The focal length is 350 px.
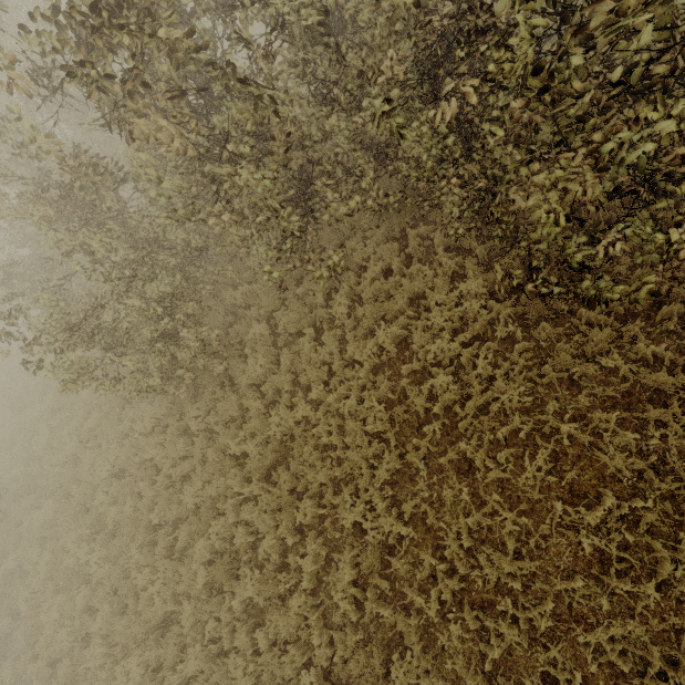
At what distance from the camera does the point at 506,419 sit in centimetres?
605

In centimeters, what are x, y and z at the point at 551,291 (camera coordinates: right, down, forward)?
(320, -78, 541)

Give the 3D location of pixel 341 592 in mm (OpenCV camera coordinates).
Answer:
(-20, 4352, 6166)

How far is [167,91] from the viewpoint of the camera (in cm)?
410

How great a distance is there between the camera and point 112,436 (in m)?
10.8

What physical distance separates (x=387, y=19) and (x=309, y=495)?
7.83 metres

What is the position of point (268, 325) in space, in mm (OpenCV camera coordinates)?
(-2046, -456, 9768)

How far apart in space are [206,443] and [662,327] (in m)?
9.56

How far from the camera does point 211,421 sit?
9226mm

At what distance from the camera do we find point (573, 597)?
486 cm

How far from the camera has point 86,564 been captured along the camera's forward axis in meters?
9.22

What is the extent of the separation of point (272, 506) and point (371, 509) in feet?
6.87

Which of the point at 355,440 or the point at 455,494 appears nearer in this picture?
the point at 455,494

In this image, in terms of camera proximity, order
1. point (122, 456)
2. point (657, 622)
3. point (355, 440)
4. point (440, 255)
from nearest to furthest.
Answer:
point (657, 622) < point (355, 440) < point (440, 255) < point (122, 456)

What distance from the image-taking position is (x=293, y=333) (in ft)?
29.8

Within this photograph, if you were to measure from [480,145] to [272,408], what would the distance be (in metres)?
6.77

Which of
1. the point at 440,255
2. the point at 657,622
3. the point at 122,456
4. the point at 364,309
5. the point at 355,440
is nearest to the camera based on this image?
the point at 657,622

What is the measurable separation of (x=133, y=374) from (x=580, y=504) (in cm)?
906

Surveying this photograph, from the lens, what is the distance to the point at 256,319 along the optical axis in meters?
10.1

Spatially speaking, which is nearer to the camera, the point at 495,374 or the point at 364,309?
the point at 495,374

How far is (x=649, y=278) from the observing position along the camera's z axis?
3.88 m

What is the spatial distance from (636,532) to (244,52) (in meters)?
22.7

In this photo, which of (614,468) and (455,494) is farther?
(455,494)
